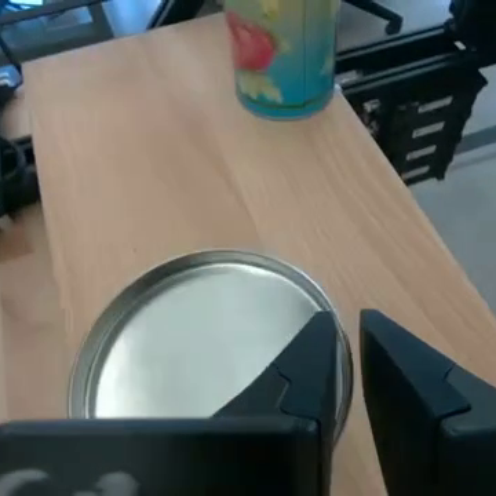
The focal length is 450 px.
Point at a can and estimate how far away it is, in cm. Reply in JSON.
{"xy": [283, 29], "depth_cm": 22.6}
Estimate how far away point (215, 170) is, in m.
0.249
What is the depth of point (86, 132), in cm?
26.6
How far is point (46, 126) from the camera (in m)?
0.270
